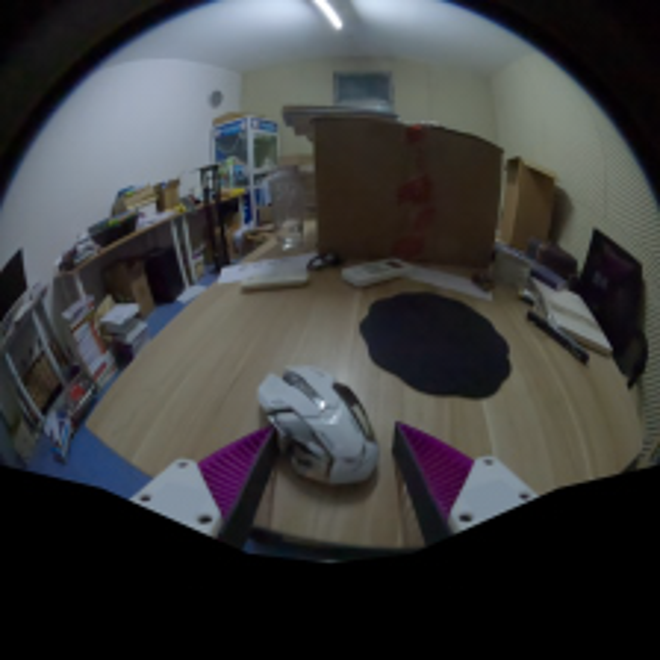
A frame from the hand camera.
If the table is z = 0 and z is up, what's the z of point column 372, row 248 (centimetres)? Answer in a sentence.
Point column 372, row 248 is 2.7 cm above the table.
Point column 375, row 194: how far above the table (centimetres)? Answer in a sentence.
Relative to the table, the height of point column 375, row 194 is 14.6 cm.
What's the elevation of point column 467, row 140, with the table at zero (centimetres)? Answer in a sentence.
Relative to the table, the height of point column 467, row 140 is 29.8 cm.
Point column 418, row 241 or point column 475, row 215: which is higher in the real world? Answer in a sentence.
Of point column 418, row 241 and point column 475, row 215, point column 475, row 215 is higher.
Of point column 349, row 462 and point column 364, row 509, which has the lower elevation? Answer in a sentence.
The one that's lower is point column 364, row 509.
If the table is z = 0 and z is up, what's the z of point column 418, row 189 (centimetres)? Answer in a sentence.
Relative to the table, the height of point column 418, row 189 is 16.5 cm.
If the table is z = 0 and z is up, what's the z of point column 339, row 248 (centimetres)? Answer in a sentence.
Point column 339, row 248 is 2.5 cm above the table.
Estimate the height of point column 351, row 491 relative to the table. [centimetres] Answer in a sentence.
Measured up from the table, point column 351, row 491 is at 0.0 cm.
